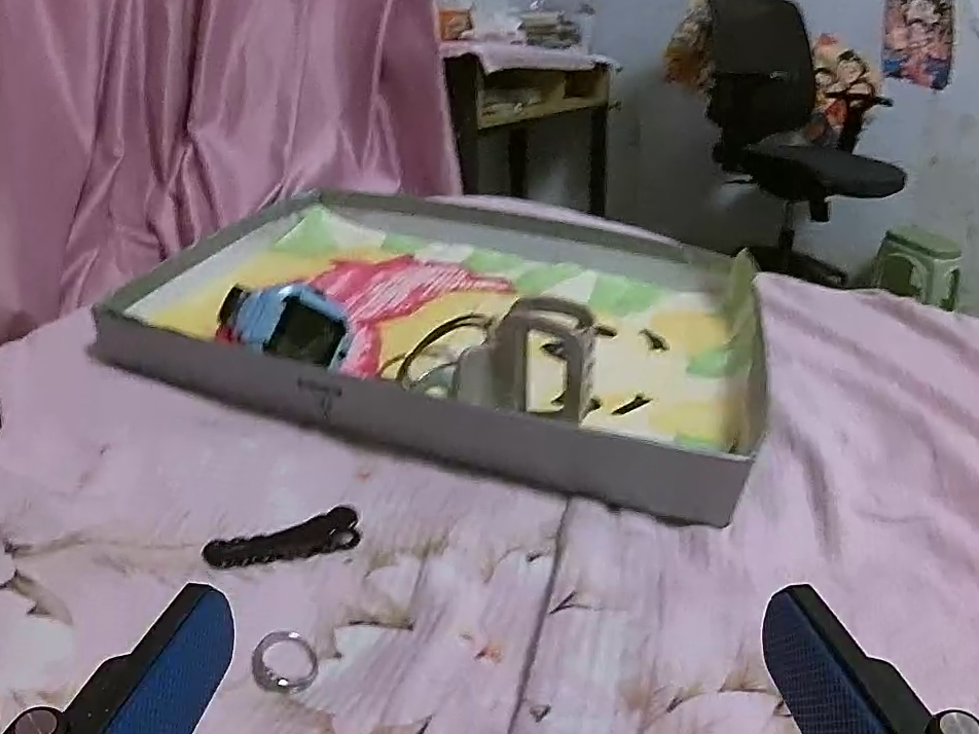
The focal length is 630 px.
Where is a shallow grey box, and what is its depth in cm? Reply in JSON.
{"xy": [667, 479], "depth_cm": 23.6}
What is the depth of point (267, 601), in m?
0.196
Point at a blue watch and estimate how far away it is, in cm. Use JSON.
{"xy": [290, 322], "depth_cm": 28.3}
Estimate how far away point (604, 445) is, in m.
0.237
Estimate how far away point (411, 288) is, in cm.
40.5
